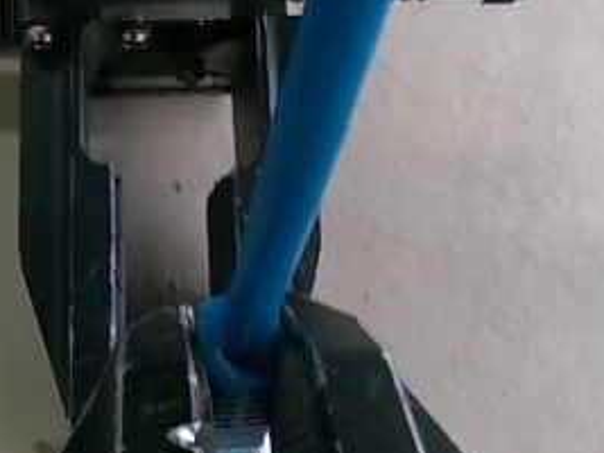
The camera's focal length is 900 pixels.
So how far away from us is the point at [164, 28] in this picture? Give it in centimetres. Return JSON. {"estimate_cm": 13.1}
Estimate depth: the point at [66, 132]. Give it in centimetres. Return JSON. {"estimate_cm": 12.2}
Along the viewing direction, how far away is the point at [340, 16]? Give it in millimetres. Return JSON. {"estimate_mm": 62}
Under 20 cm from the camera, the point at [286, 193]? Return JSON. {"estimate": true}
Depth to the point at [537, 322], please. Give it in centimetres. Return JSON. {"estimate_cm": 15.7}
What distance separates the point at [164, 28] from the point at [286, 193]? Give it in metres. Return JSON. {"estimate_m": 0.067}
